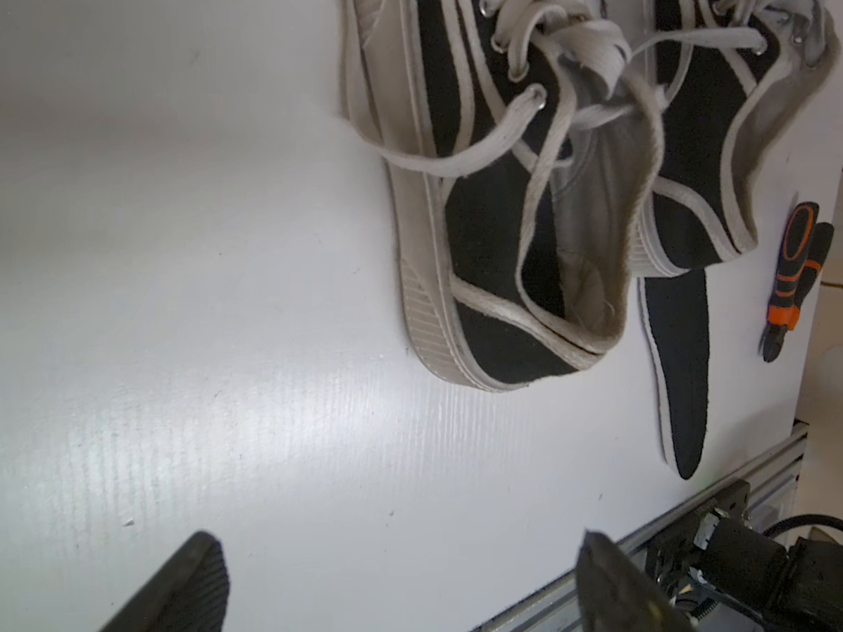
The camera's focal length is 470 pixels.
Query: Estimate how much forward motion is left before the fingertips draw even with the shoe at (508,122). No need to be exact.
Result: 11 cm
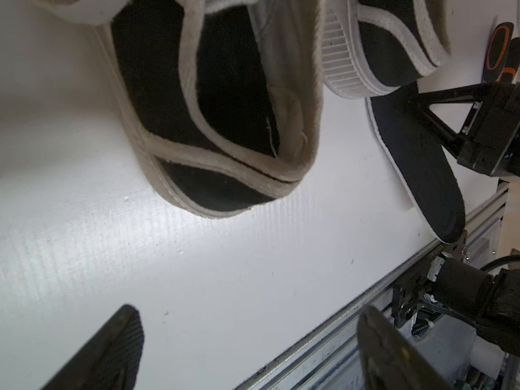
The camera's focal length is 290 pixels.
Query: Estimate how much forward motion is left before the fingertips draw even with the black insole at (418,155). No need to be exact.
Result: 23 cm
